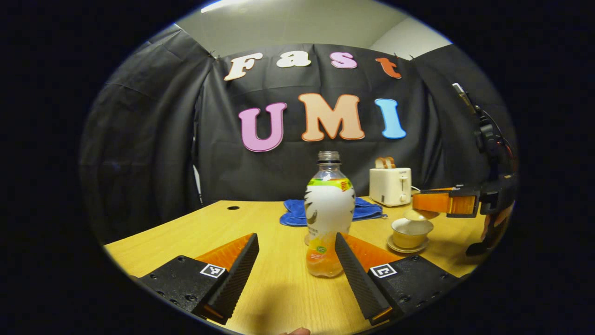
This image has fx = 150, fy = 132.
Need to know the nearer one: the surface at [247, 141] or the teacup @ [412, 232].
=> The teacup @ [412, 232].
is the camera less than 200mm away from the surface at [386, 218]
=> Nope.
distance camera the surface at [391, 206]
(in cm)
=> 46.5cm.
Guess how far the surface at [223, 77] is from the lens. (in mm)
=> 717mm.
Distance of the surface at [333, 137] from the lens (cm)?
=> 73.8cm.
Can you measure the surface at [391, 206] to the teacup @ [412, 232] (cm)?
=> 32.8cm.
